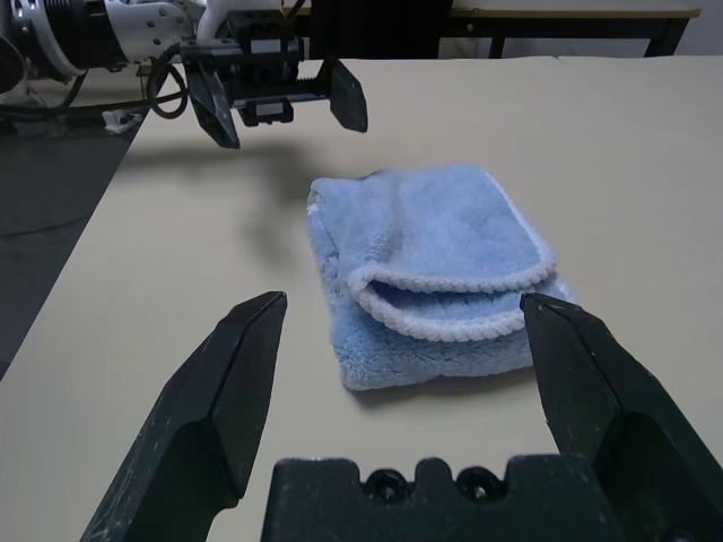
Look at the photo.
(1) dist the towel at column 418, row 226 to the spot at column 543, row 268? Tell me briefly.
Solution: Around 6.9 cm.
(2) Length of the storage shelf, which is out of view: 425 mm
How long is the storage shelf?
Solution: The storage shelf is 425 mm long.
(3) How far away does the spot at column 138, row 210 sit from the point where this was shot? Tell me briefly.
Solution: About 32.1 cm.
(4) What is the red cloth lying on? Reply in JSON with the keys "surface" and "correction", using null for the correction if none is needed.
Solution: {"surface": "a pale tabletop", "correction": "The cloth is light blue, not red."}
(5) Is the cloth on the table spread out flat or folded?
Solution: Folded up
(6) Where along the depth axis is the spot at column 332, row 216, counting from the camera? Tell me briefly.
Solution: That's 24.5 cm.
(7) How far away does the towel at column 418, row 226 sit from the point where this was shot? Tell me briefly.
Solution: I'd say 24.8 cm.
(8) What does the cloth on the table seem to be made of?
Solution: It seems to be made of a soft, fluffy fabric.
